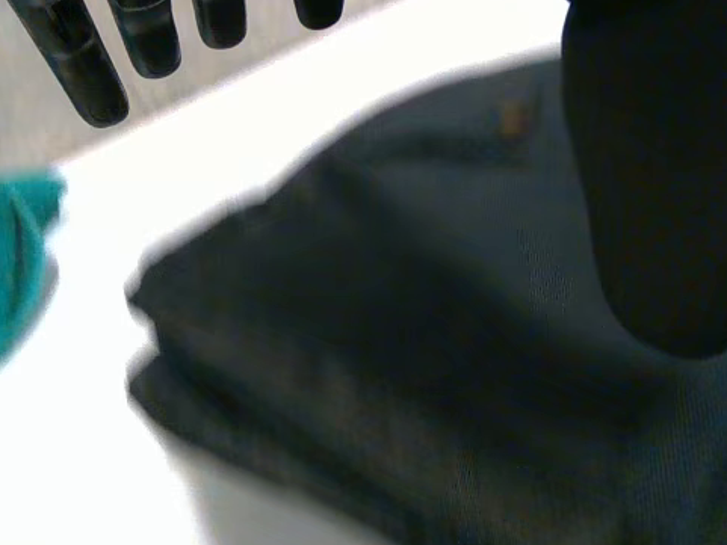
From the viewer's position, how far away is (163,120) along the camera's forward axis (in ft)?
2.007

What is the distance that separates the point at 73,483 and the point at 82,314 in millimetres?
123

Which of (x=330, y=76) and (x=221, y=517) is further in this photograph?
(x=330, y=76)

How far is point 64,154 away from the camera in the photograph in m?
0.610

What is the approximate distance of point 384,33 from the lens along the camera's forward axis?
609 millimetres

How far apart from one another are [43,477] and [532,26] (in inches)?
17.93

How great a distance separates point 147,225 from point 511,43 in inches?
11.98

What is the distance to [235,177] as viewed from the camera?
0.407 m

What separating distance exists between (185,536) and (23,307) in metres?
0.194

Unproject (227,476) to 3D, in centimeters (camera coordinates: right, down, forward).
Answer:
(-4.6, 6.9, 20.0)

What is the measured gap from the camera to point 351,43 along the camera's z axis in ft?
2.048

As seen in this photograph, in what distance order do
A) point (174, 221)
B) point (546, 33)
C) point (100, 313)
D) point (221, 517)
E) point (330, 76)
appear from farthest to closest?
point (330, 76), point (546, 33), point (174, 221), point (100, 313), point (221, 517)

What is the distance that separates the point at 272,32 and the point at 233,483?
593mm

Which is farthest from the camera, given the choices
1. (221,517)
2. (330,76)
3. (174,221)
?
(330,76)

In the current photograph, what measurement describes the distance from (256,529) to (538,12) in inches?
18.59

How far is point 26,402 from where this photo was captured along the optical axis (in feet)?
0.880

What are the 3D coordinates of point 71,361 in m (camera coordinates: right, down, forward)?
(-0.142, 0.044, 0.283)

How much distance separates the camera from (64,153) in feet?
2.001

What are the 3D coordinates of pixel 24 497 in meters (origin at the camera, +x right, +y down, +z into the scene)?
(-0.128, 0.085, 0.219)

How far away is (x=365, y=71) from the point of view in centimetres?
51.6

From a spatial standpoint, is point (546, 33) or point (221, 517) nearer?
point (221, 517)

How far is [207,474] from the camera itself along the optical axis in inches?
8.00
